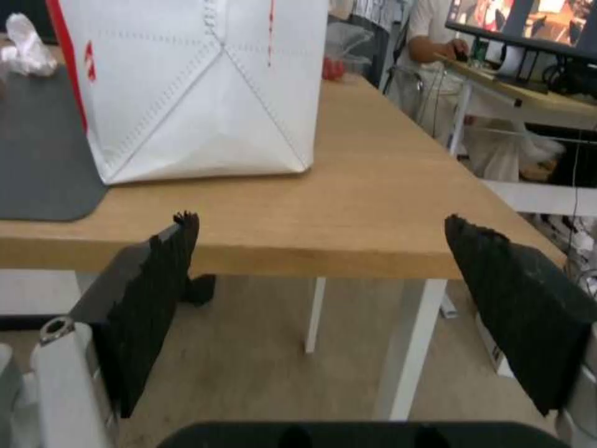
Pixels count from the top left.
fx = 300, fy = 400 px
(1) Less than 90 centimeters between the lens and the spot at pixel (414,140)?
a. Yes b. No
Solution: a. Yes
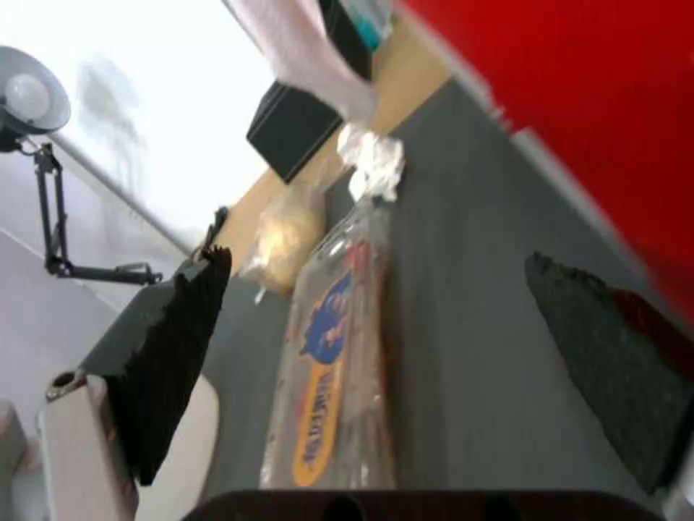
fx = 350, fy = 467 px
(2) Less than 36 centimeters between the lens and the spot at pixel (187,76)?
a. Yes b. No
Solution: b. No
